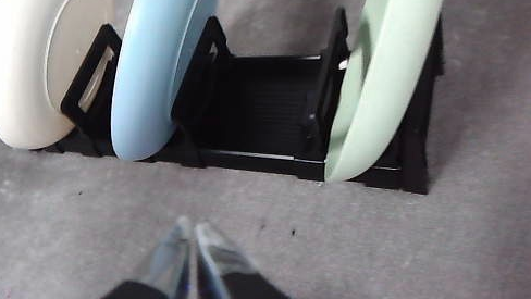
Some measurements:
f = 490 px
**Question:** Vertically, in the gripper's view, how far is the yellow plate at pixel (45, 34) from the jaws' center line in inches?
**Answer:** 0.5 up

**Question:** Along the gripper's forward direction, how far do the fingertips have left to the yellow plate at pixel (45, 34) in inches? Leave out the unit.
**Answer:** 10.6

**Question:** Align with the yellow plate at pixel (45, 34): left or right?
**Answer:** left

